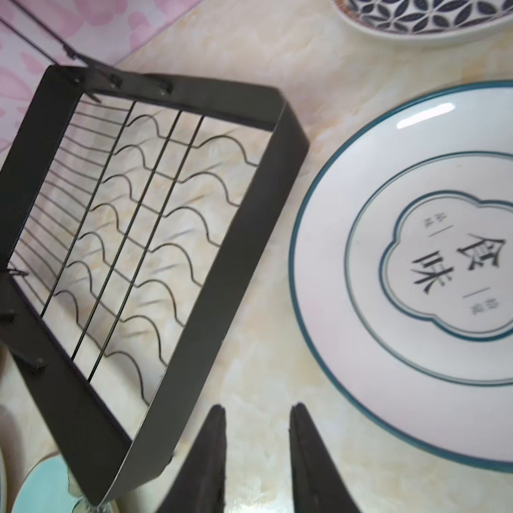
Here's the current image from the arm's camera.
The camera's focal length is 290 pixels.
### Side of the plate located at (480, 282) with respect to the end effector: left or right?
The answer is right.

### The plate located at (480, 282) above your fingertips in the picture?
Yes.

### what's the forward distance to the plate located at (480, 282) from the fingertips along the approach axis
About 0.084 m along the axis.

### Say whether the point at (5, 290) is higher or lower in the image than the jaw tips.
In the image, the point at (5, 290) appears higher than the jaw tips.

